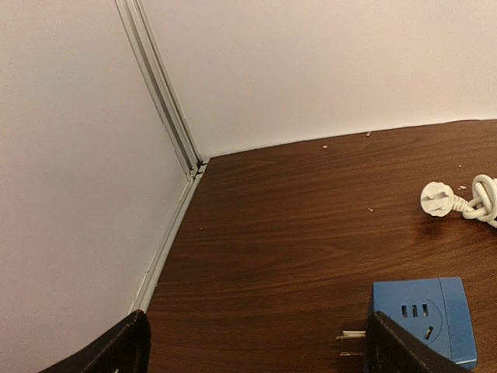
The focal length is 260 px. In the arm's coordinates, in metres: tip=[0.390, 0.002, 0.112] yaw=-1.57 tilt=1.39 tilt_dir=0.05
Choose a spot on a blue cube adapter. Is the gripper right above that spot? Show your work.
Blue cube adapter: pixel (422, 318)
Going straight down, the gripper lands: below the image
Gap right in the image ≈ 0.081 m
Gap up in the image ≈ 0.007 m
Image right, in the arm's axes = (cos(yaw), sin(yaw)) = (cos(-1.57), sin(-1.57)) = (0.001, -1.000)
Image up, in the arm's axes = (-sin(yaw), cos(yaw)) = (1.000, 0.001)
Move = gap right · image right + gap up · image up = 0.081 · (0.001, -1.000) + 0.007 · (1.000, 0.001) = (0.007, -0.081) m
New position = tip + move = (0.390, 0.002) + (0.007, -0.081) = (0.397, -0.079) m
Length of the move = √(0.007² + (-0.081)²) = 0.081 m
Lined up (within 0.02 m)? 0.081 ≥ 0.02, so no
